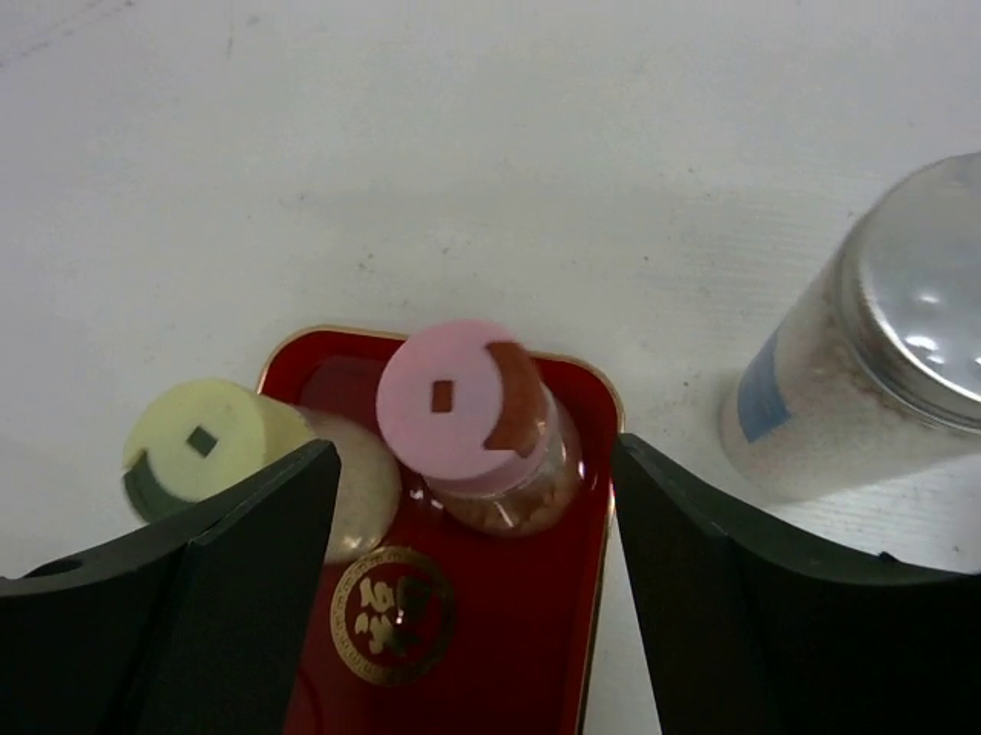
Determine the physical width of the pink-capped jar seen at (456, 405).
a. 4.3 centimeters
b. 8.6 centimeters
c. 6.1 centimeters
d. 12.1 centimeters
a. 4.3 centimeters
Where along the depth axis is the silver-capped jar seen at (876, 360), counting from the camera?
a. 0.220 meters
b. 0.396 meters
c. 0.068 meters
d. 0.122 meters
d. 0.122 meters
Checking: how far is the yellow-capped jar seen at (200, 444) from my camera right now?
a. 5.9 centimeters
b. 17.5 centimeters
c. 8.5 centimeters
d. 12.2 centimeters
b. 17.5 centimeters
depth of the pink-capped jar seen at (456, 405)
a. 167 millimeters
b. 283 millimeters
a. 167 millimeters
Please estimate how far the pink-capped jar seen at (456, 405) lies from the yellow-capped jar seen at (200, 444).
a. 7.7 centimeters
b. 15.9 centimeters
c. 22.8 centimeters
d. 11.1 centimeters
a. 7.7 centimeters
